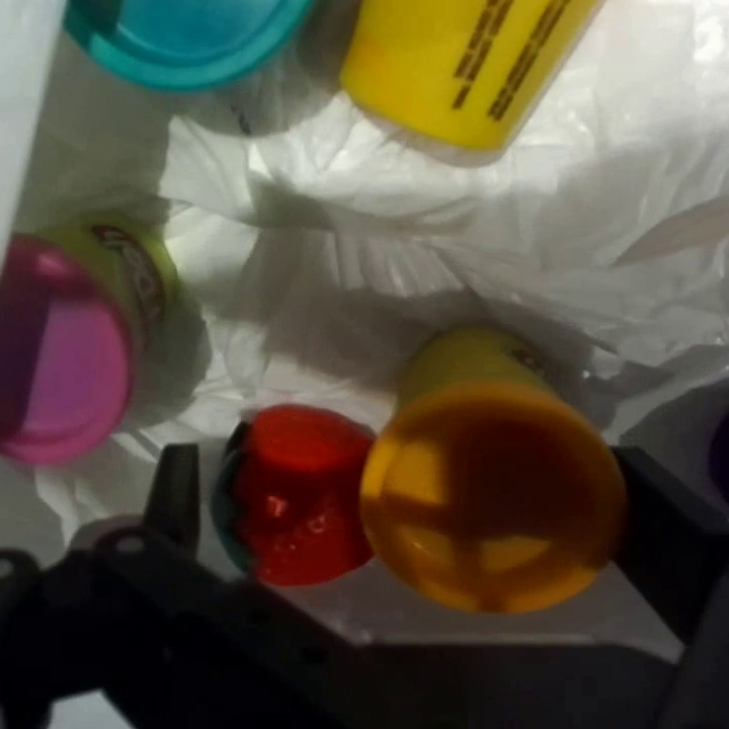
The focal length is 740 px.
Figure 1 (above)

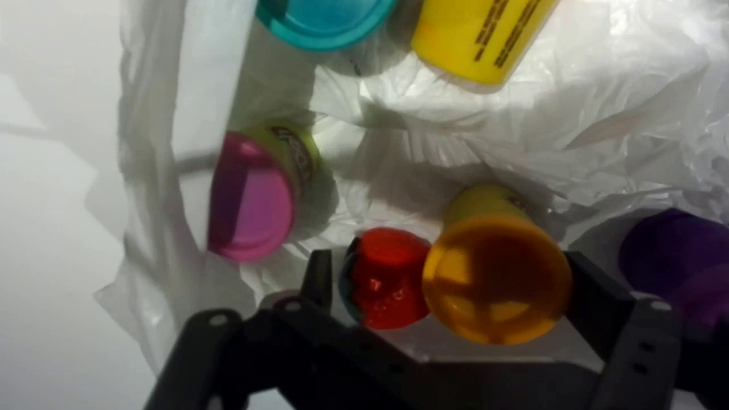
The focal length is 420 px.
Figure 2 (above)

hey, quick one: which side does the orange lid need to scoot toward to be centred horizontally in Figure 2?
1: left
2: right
1
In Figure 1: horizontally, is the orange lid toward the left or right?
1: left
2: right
2
